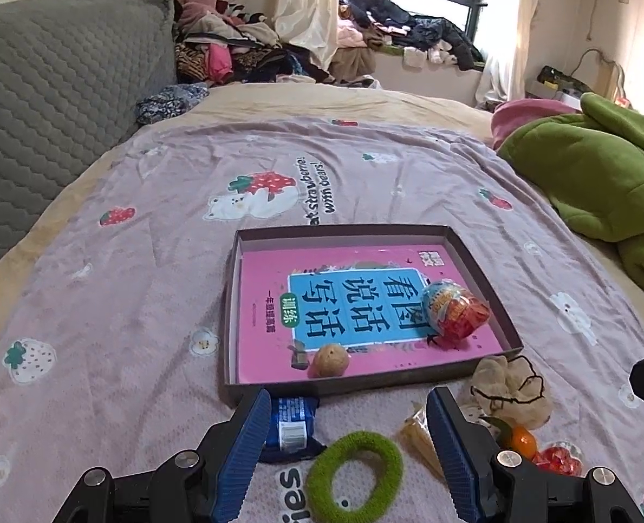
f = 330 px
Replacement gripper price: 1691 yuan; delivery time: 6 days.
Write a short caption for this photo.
Robot gripper above a cluttered bed
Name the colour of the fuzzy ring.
Green
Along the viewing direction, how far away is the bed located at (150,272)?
40 cm
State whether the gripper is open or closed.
Open
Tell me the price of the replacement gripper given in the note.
The replacement gripper costs 1691 yuan.
